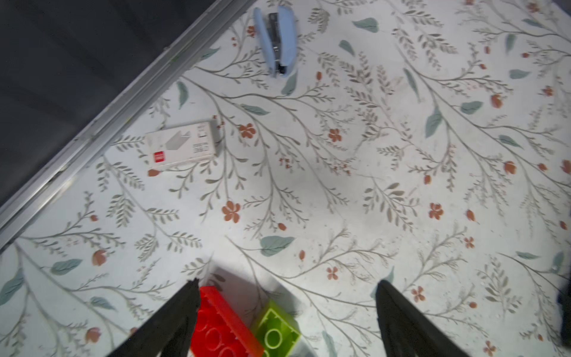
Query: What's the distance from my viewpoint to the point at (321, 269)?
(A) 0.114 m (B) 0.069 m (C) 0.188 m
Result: (C)
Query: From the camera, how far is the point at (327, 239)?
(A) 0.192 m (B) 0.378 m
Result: (A)
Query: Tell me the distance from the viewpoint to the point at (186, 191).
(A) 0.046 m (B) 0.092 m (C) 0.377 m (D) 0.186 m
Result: (D)
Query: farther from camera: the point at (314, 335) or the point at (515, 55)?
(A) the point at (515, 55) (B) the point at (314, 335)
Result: (A)
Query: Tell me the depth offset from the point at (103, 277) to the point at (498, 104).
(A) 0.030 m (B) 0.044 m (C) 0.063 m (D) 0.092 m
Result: (C)
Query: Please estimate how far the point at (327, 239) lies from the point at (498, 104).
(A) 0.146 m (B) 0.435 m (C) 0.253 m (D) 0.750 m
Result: (C)
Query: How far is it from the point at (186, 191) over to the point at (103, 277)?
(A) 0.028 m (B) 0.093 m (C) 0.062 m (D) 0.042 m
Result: (B)
